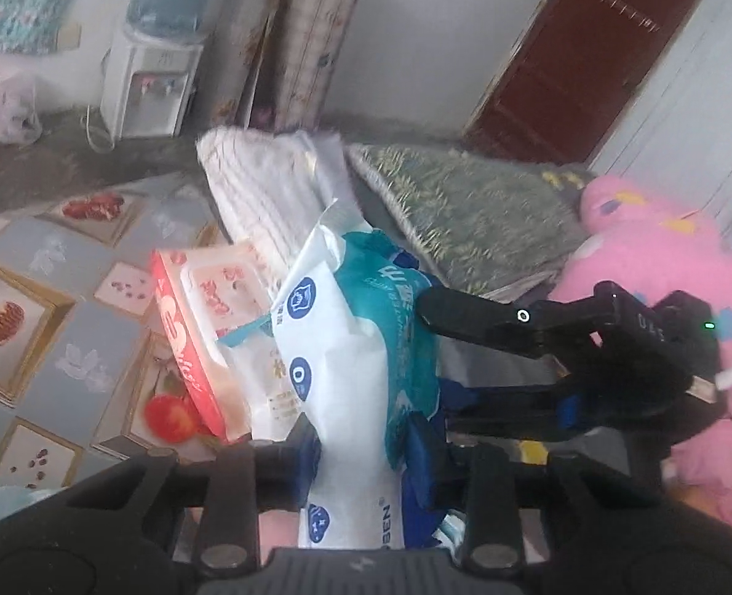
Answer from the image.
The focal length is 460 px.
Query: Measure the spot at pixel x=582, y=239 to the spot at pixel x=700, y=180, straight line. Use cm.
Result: 164.4 centimetres
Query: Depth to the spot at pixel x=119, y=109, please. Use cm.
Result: 131.7 centimetres
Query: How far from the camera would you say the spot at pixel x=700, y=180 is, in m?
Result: 1.800 metres
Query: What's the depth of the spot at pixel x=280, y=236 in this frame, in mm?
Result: 438 millimetres
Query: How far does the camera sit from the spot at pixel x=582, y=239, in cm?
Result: 80.6 centimetres
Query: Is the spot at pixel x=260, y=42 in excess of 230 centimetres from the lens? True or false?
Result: False
